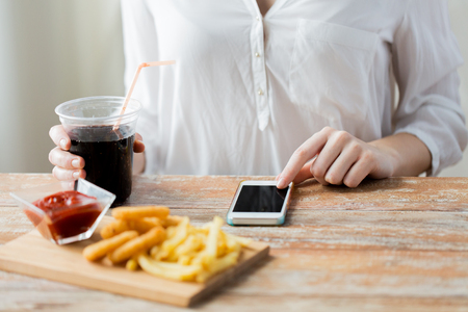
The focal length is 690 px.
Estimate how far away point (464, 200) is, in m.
0.80
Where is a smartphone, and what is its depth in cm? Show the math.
Location: (259, 204)
Edges: (228, 212), (290, 196)
Apparent span = sqrt((290 - 228)^2 + (212 - 196)^2) = 64 px
Actual span ≈ 7.2 cm
Depth = focal length * actual span / apparent span = 690 * 7.2 / 64 = 77.6 cm
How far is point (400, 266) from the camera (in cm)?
65.2
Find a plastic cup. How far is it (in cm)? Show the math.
Location: (103, 139)
Edges: (87, 98), (124, 201)
Apparent span = sqrt((124 - 87)^2 + (201 - 98)^2) = 109 px
Actual span ≈ 12.3 cm
Depth = focal length * actual span / apparent span = 690 * 12.3 / 109 = 77.9 cm
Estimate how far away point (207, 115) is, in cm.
104.9
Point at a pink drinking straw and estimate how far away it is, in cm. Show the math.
Location: (133, 85)
Edges: (112, 129), (155, 61)
Apparent span = sqrt((155 - 112)^2 + (129 - 61)^2) = 80 px
Actual span ≈ 9.4 cm
Depth = focal length * actual span / apparent span = 690 * 9.4 / 80 = 81.1 cm
